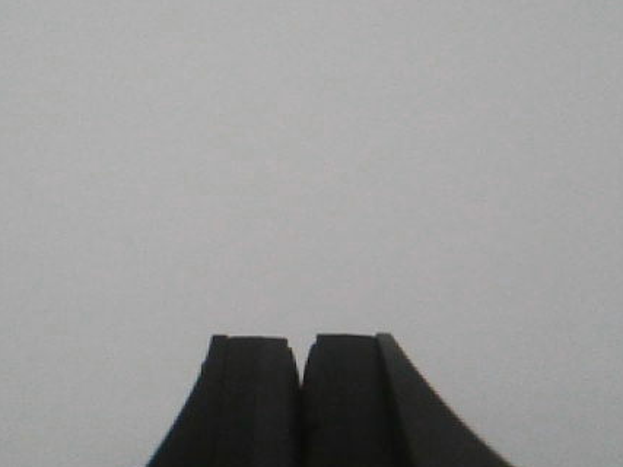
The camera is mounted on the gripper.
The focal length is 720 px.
Question: ok so the spot at pixel (416, 456) and the spot at pixel (40, 396), which one is further away from the camera in this shot
Answer: The spot at pixel (40, 396)

Question: Estimate how far from the lens the spot located at (301, 89) is.
Answer: ~807 millimeters

Question: Along the viewing direction, how far away is the spot at pixel (177, 9)?
Answer: ~815 millimeters

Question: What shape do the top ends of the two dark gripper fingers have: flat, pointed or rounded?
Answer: Flat

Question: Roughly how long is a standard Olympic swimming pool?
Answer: 50 metres

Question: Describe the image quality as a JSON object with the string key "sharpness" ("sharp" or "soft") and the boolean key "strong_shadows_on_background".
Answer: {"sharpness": "soft", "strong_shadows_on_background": false}

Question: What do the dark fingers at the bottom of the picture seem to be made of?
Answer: Black plastic or rubber

